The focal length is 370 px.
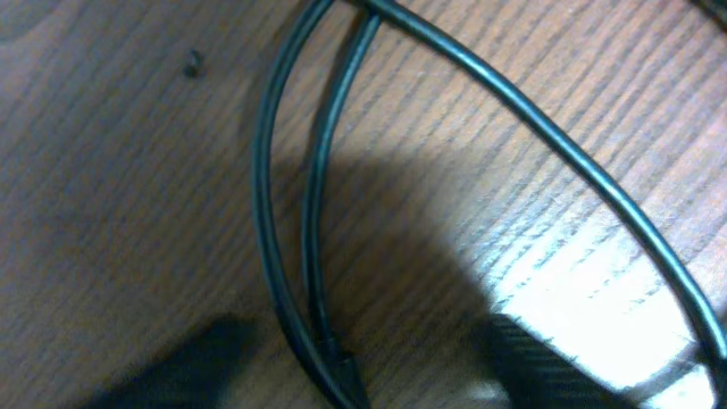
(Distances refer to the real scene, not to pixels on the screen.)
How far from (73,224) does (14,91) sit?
39mm

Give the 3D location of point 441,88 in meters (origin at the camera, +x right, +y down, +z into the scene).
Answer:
(0.019, -0.030, 0.096)

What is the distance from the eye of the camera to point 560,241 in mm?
96

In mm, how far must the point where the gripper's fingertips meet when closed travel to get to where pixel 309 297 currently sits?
17

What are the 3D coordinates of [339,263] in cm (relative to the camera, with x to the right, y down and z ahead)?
(-0.7, 1.5, 9.9)

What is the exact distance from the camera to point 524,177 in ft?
0.315

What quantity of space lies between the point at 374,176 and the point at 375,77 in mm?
26

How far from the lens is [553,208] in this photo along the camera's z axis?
9.6 cm

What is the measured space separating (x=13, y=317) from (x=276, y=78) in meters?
0.100

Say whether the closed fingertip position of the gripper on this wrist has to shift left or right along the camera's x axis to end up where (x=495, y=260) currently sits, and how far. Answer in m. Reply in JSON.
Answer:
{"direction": "right", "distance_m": 0.035}

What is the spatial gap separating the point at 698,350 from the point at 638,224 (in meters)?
0.038

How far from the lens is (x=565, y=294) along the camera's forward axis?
9.7cm

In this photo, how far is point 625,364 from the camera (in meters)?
0.097

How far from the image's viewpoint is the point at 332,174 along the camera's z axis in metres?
0.098

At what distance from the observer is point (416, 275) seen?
9.8cm

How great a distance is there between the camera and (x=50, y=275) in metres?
0.101

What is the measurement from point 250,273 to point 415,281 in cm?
4.4

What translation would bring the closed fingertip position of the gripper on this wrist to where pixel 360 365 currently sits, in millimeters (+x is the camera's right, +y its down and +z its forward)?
(-1, 10, 4)

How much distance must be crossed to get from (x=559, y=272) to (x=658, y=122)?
4.6 cm

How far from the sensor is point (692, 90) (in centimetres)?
9.4

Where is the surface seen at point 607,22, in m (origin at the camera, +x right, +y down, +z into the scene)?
(0.062, -0.047, 0.093)
